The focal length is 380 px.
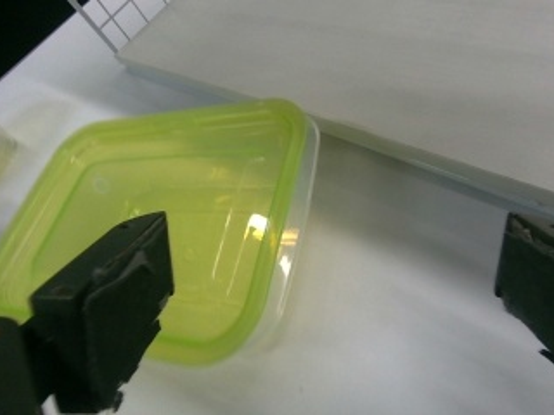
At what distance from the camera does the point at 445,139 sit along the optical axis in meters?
0.159

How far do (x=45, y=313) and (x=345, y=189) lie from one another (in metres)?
0.144

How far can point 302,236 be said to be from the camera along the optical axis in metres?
0.181

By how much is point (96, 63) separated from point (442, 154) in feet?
1.154

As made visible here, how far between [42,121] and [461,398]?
38.7cm

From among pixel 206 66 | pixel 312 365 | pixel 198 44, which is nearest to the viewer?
pixel 312 365

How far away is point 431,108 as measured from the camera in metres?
0.170

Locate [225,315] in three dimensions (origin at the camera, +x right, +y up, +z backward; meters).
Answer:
(-0.023, -0.050, -0.175)

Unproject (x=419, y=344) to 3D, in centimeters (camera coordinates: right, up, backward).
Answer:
(5.4, -5.2, -13.8)

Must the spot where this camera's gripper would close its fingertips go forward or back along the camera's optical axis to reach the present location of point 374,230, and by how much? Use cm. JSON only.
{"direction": "forward", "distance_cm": 5.7}

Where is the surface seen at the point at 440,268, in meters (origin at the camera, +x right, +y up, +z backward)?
(0.066, -0.025, -0.148)

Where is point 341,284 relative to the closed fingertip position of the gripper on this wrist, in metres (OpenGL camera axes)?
(0.012, -0.027, -0.051)

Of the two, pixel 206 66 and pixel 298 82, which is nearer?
pixel 298 82

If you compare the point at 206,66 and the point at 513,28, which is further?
the point at 206,66

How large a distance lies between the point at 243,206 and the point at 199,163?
0.147ft

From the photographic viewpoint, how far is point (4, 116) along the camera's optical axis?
39.1 cm

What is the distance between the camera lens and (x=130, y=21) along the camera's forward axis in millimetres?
392

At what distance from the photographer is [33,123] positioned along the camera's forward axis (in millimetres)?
359

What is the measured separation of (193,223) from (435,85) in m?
0.144

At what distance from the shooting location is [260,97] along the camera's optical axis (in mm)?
224

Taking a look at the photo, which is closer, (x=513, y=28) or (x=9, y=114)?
(x=513, y=28)

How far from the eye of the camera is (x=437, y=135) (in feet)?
0.531

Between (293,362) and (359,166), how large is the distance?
0.098 meters

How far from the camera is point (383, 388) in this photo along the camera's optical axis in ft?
0.445

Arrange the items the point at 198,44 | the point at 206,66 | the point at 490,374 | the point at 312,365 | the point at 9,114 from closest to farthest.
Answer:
the point at 490,374
the point at 312,365
the point at 206,66
the point at 198,44
the point at 9,114

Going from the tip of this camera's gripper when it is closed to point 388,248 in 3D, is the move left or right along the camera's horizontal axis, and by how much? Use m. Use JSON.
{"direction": "right", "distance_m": 0.033}

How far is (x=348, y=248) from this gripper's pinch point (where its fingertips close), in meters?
0.061
